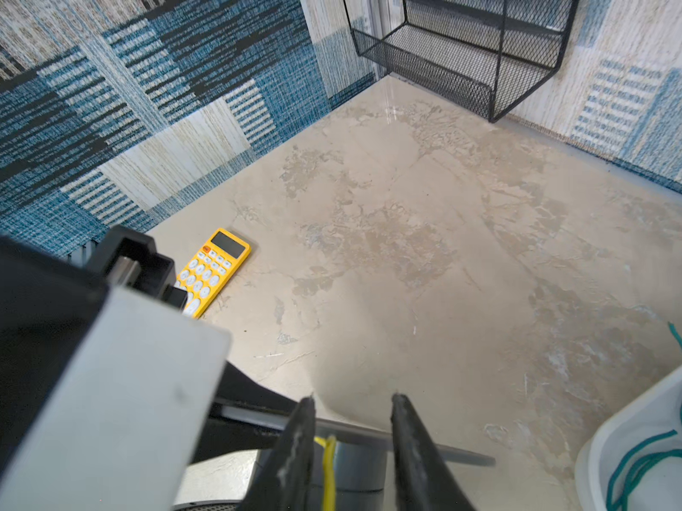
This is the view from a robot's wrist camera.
### Homework: in the wrist camera image, how far above or below the gripper axis is the white bin at (675, 486)? Answer in a sentence.
I'd say 15.7 cm down.

### Along the approach direction, how far is the white bin at (675, 486) past the fingertips? Answer in a sentence.
I'd say 5.5 cm.

### In the photo, does the white bin at (675, 486) appear to the left of the hand? Write 1 for yes and 0 for no.
0

